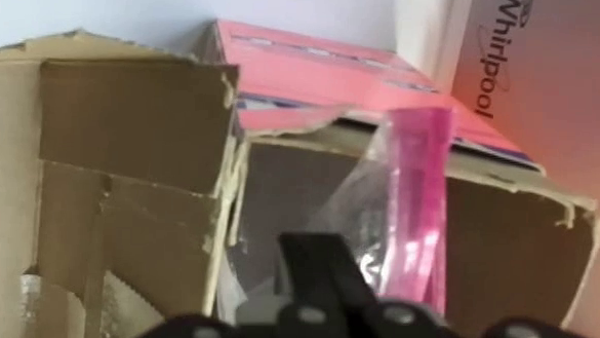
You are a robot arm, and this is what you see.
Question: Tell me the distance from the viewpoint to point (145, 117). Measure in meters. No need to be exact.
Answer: 0.22m, roughly.

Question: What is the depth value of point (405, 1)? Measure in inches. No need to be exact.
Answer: It's 16in away.

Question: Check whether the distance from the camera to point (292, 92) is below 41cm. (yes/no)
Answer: Yes

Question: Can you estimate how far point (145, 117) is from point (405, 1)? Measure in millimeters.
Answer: It comes to 228mm.

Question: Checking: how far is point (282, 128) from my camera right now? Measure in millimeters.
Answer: It's 198mm away.

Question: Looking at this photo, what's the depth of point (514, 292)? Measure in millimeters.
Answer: Around 244mm.

